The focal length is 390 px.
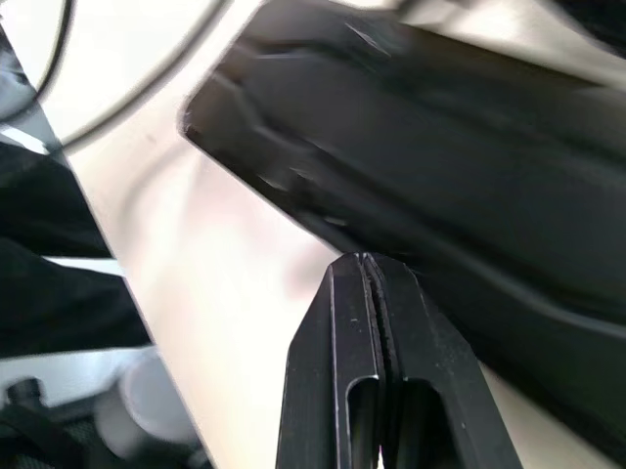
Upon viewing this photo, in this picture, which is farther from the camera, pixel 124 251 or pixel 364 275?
pixel 124 251

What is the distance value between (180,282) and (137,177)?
6.5cm

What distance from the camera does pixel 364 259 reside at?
8.3 cm

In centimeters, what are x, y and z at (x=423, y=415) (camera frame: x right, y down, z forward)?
(1.7, 2.8, 5.9)

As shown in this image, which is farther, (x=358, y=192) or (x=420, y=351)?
(x=358, y=192)

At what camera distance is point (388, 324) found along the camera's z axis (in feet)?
0.219

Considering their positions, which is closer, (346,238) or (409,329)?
(409,329)

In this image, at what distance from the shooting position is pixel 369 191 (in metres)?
0.100

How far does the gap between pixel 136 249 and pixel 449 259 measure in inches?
5.74

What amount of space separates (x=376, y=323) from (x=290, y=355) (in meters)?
0.016

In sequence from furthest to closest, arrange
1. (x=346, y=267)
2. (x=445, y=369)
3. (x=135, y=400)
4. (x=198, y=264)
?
(x=135, y=400), (x=198, y=264), (x=346, y=267), (x=445, y=369)

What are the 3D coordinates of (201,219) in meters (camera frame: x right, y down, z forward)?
(-0.045, -0.006, 0.163)

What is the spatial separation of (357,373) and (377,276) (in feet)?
0.079

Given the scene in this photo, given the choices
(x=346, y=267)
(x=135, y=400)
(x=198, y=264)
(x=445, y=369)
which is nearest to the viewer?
(x=445, y=369)

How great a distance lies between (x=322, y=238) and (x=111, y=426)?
0.930 ft

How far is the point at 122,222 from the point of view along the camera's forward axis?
18.9 centimetres

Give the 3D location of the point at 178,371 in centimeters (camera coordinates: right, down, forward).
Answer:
(-5.1, 5.4, 15.0)

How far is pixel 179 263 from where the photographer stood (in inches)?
6.50

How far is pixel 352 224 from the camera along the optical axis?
10.1cm

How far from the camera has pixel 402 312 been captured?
6.9 centimetres

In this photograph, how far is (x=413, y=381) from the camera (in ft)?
0.192

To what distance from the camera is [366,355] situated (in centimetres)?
6.1
